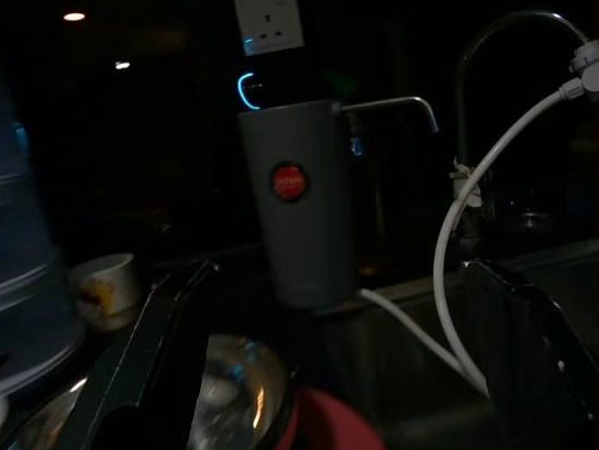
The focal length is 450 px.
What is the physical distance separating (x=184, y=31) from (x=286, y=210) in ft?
0.928

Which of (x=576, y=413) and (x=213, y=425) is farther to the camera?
(x=213, y=425)

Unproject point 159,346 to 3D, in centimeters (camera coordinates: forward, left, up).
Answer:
(7.1, 2.2, -1.9)

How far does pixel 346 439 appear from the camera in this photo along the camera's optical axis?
0.296 meters

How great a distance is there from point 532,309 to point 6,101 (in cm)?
57.0

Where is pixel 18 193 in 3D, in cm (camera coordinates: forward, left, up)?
(46.4, 29.1, 3.3)

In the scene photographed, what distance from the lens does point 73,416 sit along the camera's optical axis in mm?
63

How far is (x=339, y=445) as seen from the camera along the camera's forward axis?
29.4 cm

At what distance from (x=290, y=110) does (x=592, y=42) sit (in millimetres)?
339

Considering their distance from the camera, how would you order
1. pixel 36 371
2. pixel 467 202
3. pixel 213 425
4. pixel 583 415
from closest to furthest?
pixel 583 415, pixel 213 425, pixel 36 371, pixel 467 202

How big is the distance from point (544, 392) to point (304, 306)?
472 millimetres

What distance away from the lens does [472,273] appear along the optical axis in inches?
3.82

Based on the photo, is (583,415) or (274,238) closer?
(583,415)

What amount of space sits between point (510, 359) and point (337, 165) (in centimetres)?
43.2

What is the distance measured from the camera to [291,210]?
1.645 ft

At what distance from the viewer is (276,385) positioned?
26.2cm

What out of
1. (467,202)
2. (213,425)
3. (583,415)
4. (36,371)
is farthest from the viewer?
(467,202)

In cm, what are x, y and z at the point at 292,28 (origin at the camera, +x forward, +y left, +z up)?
(59.8, 0.9, 26.6)

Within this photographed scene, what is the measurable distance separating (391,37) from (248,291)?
0.404 meters

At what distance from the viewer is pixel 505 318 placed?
0.272 feet

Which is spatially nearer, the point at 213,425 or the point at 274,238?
the point at 213,425

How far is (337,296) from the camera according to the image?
54.0 cm

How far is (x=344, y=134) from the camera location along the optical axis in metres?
0.508
